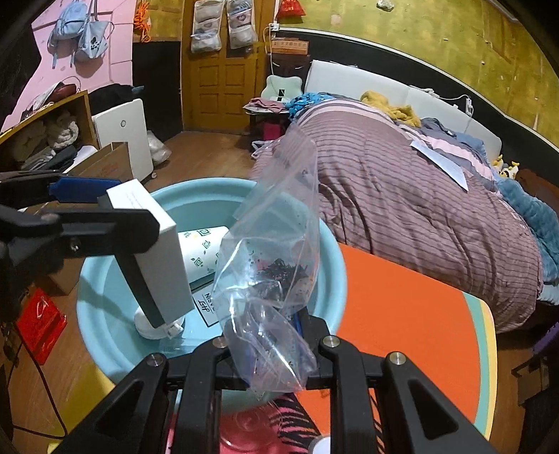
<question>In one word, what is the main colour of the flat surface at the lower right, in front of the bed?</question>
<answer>Orange</answer>
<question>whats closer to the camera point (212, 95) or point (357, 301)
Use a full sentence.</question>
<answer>In this photo, of point (212, 95) and point (357, 301), the one closer to the camera is point (357, 301).</answer>
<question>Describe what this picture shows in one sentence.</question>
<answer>Black gripper parts and a crumpled piece of clear plastic are seen near a basin holding several items, with a bed, clothes and a wooden door in the room behind.</answer>
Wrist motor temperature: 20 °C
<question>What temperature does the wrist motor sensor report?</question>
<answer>20 °C</answer>
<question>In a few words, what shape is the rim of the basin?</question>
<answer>Round</answer>
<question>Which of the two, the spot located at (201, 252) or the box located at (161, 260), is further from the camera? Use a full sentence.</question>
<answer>Of the spot located at (201, 252) and the box located at (161, 260), the more remote from the camera is the spot located at (201, 252).</answer>
